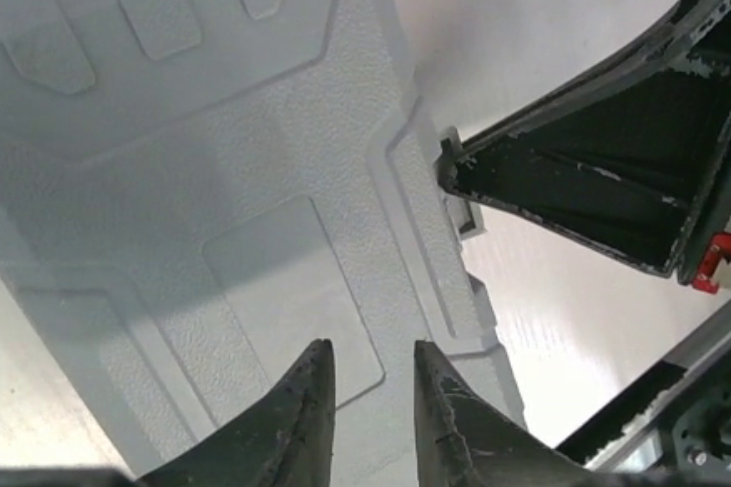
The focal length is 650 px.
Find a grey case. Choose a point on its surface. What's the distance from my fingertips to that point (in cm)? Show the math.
Where the fingertips would meet: at (372, 357), depth ≈ 14.9 cm
Grey case: at (179, 134), depth ≈ 15.4 cm
Ahead = object depth - fingertip depth = 15.4 - 14.9 = 0.5 cm
Right of the fingertips ≈ -4.6 cm
Down from the fingertips ≈ -5.2 cm
Distance = √(ahead² + right² + down²) = √(0.5² + (-4.6)² + (-5.2)²) = 7.0 cm
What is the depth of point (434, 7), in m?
0.242
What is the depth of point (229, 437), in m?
0.090
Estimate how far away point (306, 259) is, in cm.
17.7
